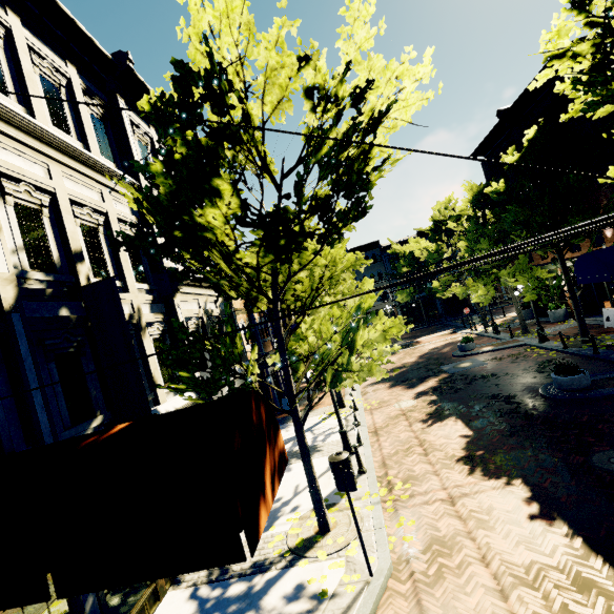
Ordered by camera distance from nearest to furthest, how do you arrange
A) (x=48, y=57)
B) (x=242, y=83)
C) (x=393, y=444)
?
(x=242, y=83)
(x=48, y=57)
(x=393, y=444)

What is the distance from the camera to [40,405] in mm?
5528

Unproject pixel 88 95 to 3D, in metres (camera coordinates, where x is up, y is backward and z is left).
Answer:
(6.08, -9.65, 6.27)

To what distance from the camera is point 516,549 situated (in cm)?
602

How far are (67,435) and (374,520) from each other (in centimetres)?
657

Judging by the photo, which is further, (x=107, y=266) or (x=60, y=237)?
(x=107, y=266)

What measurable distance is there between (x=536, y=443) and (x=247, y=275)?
29.4 ft

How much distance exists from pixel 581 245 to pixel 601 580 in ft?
64.9

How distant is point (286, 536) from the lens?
793 cm

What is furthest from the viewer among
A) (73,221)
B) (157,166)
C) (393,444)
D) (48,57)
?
(393,444)

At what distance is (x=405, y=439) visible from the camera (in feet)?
38.3

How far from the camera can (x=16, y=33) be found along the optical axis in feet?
24.4

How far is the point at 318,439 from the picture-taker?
1357cm

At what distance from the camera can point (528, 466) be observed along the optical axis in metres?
8.31

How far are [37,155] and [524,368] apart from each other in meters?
18.9

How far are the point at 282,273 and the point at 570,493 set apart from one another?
8094 millimetres

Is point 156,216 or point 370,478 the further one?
point 370,478

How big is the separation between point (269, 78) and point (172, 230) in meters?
3.66

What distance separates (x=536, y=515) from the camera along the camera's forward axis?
6664 mm

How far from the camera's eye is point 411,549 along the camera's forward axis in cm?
669

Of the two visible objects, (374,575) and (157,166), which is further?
(374,575)

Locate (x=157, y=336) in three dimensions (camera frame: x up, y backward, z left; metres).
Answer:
(-0.87, -9.68, 4.34)

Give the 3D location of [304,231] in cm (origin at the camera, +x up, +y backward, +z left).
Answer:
(129, -577, 5)
